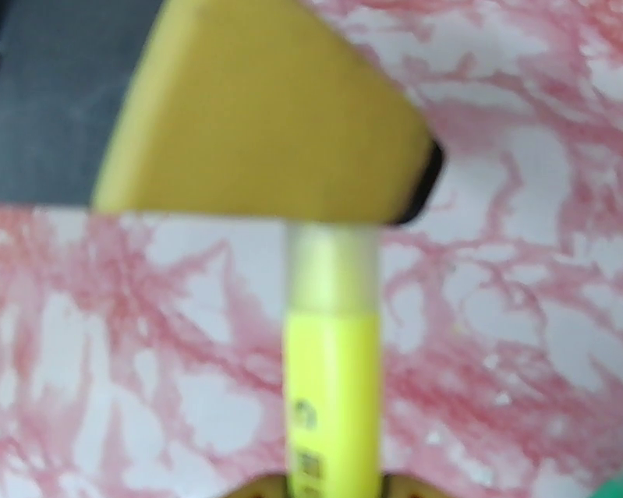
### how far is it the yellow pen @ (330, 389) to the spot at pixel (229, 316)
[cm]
About 22.5 cm.

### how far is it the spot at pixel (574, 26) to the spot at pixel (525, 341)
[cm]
About 23.3 cm.

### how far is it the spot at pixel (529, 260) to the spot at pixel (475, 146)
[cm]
About 7.9 cm.

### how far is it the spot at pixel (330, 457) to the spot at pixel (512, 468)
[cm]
About 16.9 cm.

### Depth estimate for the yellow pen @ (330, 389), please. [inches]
About 2.9 in.

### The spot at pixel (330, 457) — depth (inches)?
About 3.0 in.

